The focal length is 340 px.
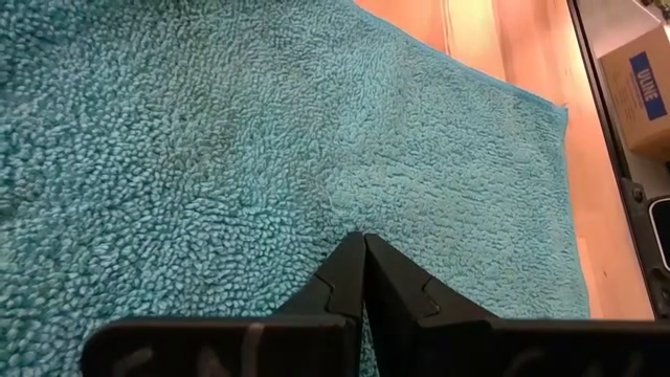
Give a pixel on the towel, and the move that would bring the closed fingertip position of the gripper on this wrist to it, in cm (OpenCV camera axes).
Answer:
(209, 157), offset (-5.0, -3.0, -0.3)

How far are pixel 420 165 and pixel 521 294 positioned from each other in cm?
6.9

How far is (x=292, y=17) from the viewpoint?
0.132 meters

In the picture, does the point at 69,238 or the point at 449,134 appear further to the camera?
the point at 449,134

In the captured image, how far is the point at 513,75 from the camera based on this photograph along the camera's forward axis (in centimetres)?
18.5

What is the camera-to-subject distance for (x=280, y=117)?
4.77 inches

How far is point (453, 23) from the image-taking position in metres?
0.174

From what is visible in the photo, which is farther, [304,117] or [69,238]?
[304,117]

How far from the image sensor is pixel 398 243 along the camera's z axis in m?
0.126

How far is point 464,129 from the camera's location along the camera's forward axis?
16.1 centimetres

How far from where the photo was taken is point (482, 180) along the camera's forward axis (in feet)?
0.510

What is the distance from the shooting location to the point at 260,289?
99 millimetres

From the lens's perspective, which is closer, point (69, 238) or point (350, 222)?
point (69, 238)

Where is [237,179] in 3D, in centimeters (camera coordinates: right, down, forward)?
(-3.2, -0.4, 10.8)

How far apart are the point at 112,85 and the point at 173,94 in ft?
0.055

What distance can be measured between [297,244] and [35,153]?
0.074m

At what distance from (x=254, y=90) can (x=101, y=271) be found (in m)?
0.073

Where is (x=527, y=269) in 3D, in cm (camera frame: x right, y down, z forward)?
(8.3, 3.4, 14.7)
